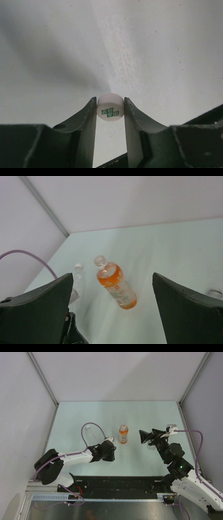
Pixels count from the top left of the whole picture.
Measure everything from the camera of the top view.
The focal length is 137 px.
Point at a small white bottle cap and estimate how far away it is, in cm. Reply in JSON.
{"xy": [110, 107], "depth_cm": 13.7}
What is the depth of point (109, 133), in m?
0.19
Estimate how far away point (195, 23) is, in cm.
18.0
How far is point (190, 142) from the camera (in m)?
0.03
